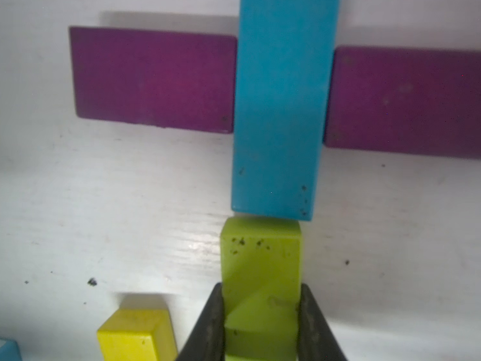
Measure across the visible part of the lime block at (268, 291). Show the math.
Physical size ≈ 2.8 cm
Edges: (222, 291), (300, 291)
Size in pixels = 300 - 222 = 78 px
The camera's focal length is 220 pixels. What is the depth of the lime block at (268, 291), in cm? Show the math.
Depth = focal length * physical size / size in pixels = 220 * 2.8 / 78 = 7.9 cm
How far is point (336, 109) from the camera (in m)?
0.067
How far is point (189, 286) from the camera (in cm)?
10.4
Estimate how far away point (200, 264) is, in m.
0.101
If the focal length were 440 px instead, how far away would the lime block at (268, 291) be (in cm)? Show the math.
Depth = focal length * physical size / size in pixels = 440 * 2.8 / 78 = 15.8 cm
